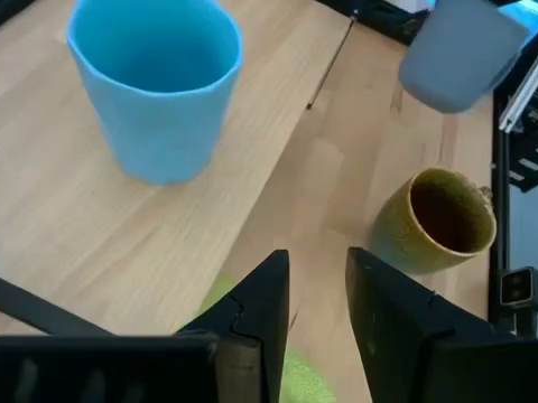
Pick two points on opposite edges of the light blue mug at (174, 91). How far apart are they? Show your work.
True size ≈ 7.2 cm
Edge pixels: (87, 91), (231, 91)
Size in pixels = 231 − 87 = 144 px
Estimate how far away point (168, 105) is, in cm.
17.7
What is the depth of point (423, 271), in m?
0.39
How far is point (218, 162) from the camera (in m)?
0.28
